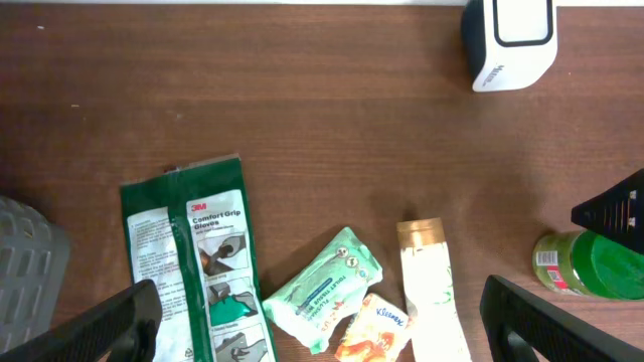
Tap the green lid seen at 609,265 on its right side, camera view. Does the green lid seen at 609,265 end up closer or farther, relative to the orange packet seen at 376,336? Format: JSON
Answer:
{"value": "closer"}
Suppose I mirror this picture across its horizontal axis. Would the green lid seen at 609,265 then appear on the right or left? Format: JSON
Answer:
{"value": "right"}
